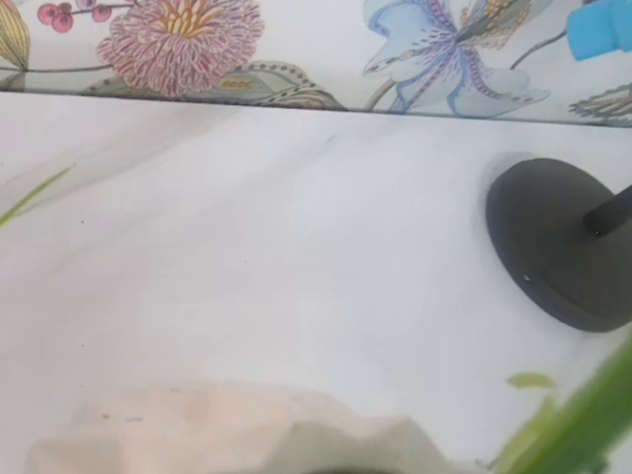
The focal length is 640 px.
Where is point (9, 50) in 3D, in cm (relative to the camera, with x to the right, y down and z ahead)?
(-15.7, -9.2, 31.3)

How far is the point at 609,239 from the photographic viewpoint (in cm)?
47.1

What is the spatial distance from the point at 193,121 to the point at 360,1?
0.106 m

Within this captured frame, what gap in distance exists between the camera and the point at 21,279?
26.9 centimetres

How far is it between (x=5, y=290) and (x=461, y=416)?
0.239 metres

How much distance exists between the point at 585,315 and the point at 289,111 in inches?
8.05

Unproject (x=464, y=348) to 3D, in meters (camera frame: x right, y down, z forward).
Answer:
(0.074, 0.059, 0.389)

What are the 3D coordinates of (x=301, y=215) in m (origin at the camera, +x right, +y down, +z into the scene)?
(-0.012, -0.010, 0.377)

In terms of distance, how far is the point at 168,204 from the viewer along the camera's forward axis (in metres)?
0.334

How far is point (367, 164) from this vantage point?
0.424m

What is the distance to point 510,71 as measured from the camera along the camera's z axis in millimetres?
497

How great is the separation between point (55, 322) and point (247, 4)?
0.187 m

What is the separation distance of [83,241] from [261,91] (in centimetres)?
16.6

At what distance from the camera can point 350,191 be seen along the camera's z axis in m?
0.406

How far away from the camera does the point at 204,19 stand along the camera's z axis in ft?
1.151

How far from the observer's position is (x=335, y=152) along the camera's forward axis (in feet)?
1.365

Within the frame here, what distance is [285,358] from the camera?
0.324 m

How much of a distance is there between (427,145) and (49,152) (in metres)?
0.249
